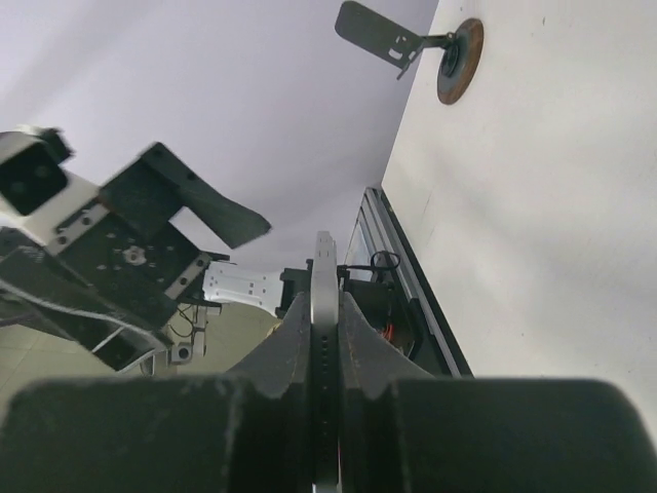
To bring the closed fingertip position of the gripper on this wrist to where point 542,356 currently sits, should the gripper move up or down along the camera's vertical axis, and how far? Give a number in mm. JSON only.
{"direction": "down", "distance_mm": 53}

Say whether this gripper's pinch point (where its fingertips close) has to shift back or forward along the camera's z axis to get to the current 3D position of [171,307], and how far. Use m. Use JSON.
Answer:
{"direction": "forward", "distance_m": 0.140}

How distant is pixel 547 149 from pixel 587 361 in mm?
153

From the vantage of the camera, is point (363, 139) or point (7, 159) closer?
point (7, 159)

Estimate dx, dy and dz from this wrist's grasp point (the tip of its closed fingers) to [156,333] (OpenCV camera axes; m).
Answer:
(-0.093, 0.027, 0.068)

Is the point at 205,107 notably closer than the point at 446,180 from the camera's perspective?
No

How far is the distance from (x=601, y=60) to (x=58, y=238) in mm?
378

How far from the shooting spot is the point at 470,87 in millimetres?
430

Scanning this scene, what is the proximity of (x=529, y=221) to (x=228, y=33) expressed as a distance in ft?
1.821

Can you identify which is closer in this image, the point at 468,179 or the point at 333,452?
the point at 333,452

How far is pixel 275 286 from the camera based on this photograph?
0.520m

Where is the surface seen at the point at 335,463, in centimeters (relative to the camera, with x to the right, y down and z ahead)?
(0.1, 5.3, 10.0)

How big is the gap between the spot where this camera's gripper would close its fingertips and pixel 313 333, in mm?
45

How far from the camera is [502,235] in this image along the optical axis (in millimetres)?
334

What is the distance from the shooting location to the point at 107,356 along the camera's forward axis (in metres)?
0.250

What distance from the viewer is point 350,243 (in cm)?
85.0

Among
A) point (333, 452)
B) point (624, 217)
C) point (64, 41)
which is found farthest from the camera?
point (64, 41)

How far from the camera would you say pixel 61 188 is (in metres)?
0.280

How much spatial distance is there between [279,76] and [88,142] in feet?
1.172

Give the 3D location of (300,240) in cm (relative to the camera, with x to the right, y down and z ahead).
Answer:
(-6.2, -2.3, 84.3)

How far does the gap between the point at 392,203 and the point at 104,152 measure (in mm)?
519

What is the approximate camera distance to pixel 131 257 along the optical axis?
0.952 feet

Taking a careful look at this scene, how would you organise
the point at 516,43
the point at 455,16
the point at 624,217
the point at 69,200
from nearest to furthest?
the point at 624,217
the point at 69,200
the point at 516,43
the point at 455,16

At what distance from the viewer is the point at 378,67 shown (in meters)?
0.675

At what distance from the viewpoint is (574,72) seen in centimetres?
28.0

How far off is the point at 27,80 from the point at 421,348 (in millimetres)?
730

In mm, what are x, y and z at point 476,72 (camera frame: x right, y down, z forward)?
(157, -191, 423)
